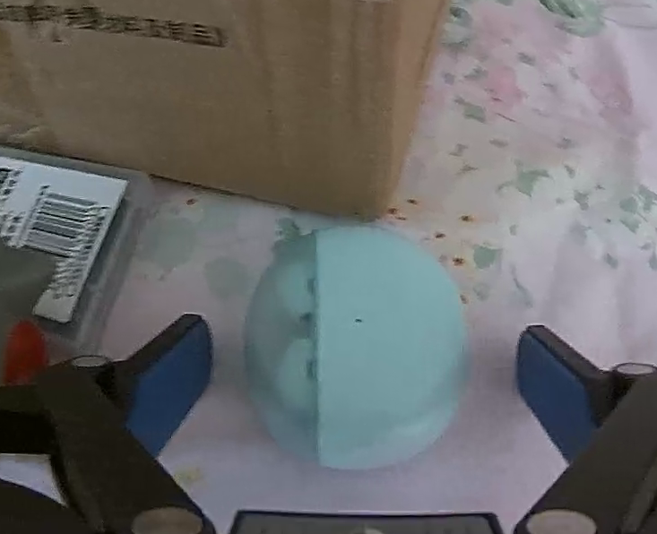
Give the depth of the spot at pixel (533, 34) relative to the camera.
A. 221 mm
B. 1192 mm
C. 387 mm
D. 679 mm
A

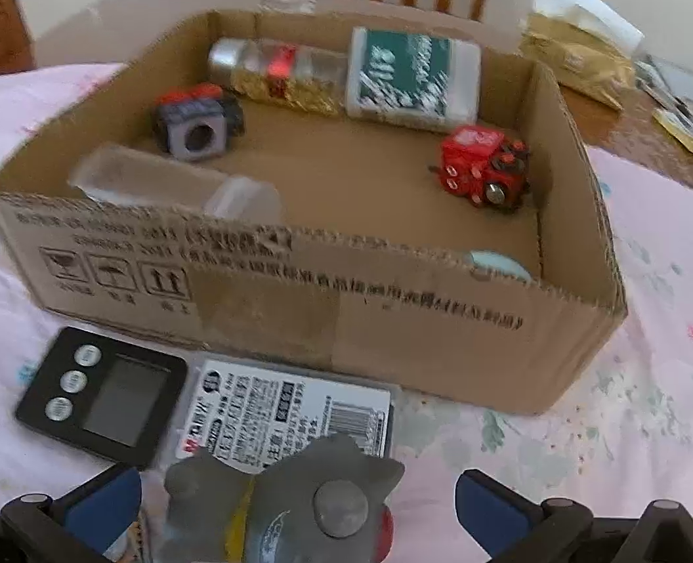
Give the depth of the spot at pixel (190, 26) relative to the camera.
A. 301 mm
B. 172 mm
A

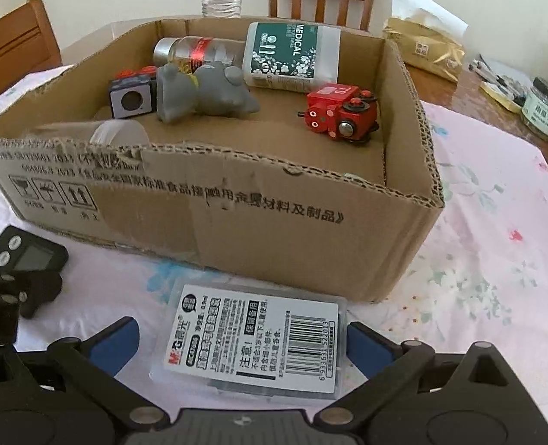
Give the depth of the spot at pixel (11, 252) relative to the camera.
A. 109 mm
B. 156 mm
B

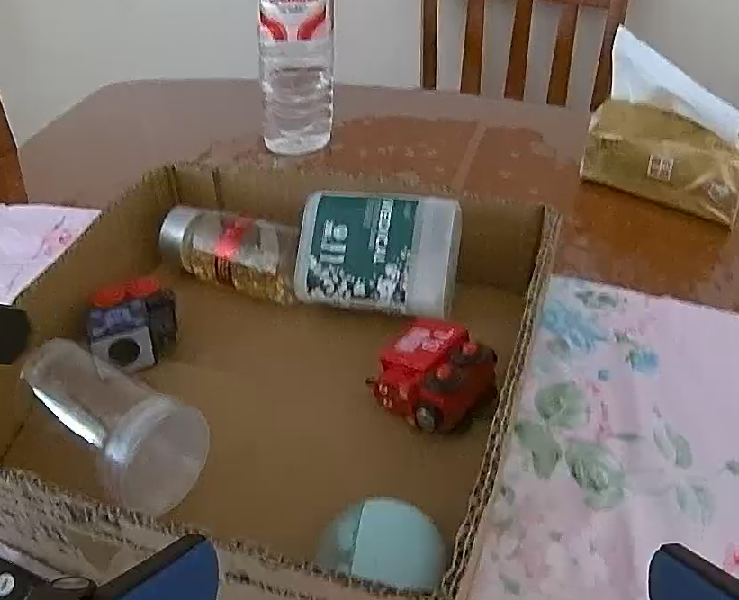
Give the depth of the spot at pixel (665, 559) relative to the camera.
A. 113 mm
B. 79 mm
A

